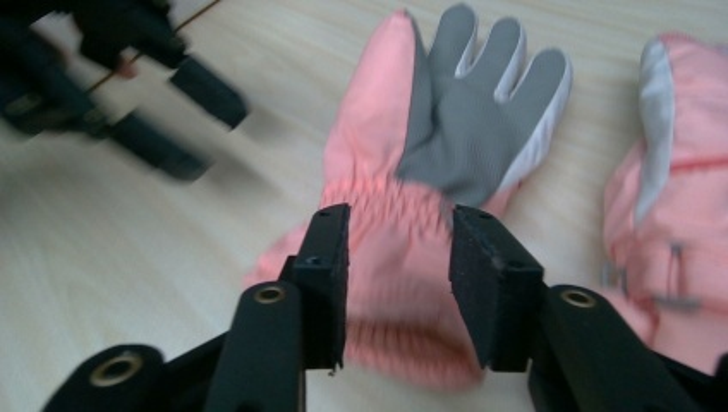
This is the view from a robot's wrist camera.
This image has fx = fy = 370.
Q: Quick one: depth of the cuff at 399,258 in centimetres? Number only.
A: 13.9
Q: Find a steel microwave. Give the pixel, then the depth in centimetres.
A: no steel microwave visible
